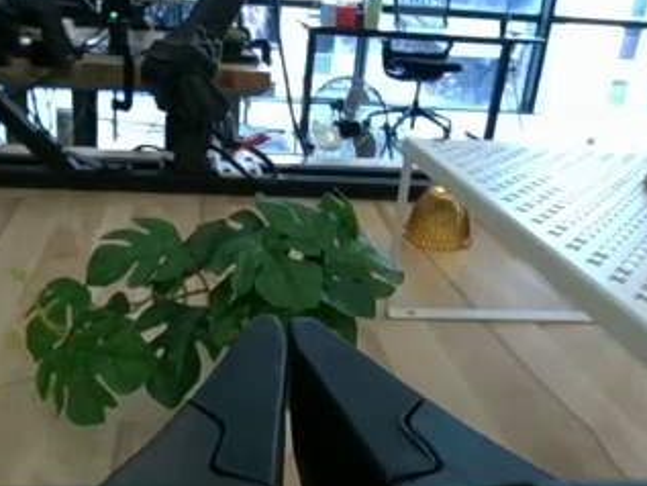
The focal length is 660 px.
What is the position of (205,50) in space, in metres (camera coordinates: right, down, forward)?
(-0.127, -0.204, 0.695)

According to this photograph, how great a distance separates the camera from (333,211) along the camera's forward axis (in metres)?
0.35

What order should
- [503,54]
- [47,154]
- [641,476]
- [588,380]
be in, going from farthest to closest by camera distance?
[503,54]
[47,154]
[588,380]
[641,476]

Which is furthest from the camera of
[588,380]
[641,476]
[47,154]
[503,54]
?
[503,54]

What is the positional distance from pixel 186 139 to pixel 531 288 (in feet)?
1.27

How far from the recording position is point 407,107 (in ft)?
11.59

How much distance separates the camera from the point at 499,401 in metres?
0.43

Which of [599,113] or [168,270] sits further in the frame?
[599,113]

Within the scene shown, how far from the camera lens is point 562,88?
384.2 centimetres

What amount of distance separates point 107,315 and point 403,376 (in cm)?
21.8

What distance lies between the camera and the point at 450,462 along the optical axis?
0.06 meters

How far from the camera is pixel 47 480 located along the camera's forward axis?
12.23 inches

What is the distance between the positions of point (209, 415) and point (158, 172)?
69.4cm

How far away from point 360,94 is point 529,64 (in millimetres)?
994

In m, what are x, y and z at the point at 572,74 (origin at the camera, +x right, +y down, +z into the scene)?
(1.338, -0.920, 3.831)

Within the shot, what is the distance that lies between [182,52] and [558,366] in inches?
18.21

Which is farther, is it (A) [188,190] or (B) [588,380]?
(A) [188,190]

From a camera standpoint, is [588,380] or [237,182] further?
[237,182]

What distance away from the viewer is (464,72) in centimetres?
361.2

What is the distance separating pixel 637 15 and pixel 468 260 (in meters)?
3.75

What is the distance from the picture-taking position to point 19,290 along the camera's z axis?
487 mm

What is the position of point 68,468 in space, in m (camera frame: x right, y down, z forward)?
(-0.128, 0.113, 0.320)

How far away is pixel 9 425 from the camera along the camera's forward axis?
34.2 cm
